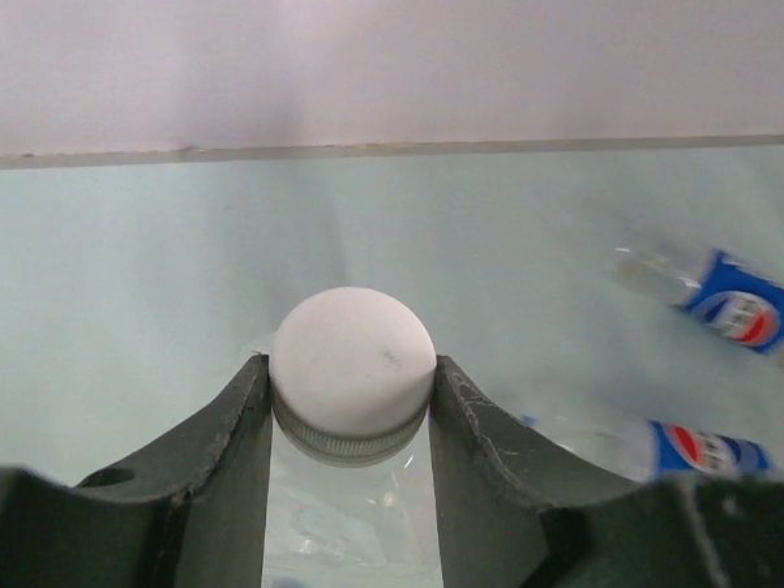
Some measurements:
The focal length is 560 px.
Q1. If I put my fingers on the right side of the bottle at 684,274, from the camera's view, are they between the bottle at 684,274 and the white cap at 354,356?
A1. no

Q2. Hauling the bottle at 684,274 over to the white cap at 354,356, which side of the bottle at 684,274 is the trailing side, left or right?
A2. right

